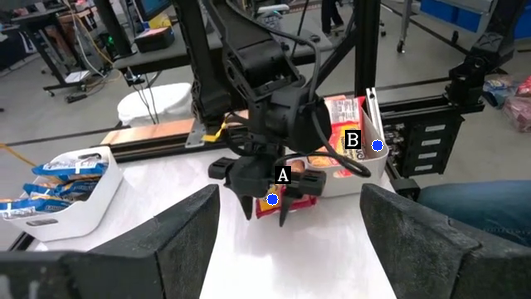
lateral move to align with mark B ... 7.6 inches to the right
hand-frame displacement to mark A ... 0.1 inches to the left, 7.0 inches down, 12.1 inches forward
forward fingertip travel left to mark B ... 14.7 inches
